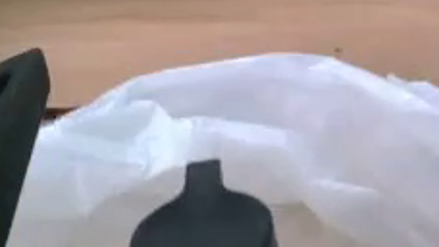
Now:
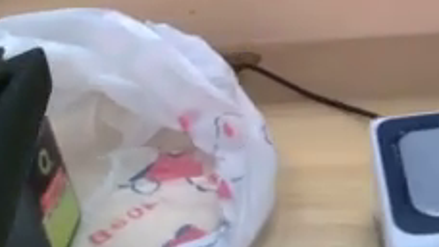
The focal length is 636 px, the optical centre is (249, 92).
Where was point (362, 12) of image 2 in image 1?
out of view
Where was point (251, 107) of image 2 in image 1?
out of view
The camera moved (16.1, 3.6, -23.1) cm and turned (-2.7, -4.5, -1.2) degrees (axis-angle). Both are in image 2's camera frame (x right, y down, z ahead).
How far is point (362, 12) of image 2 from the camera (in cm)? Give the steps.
Same point in image 1: out of view, so can't triangulate
Estimated depth ≈ 63.5 cm
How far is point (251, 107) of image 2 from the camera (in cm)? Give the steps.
Same point in image 1: out of view, so can't triangulate
Estimated depth ≈ 44.8 cm
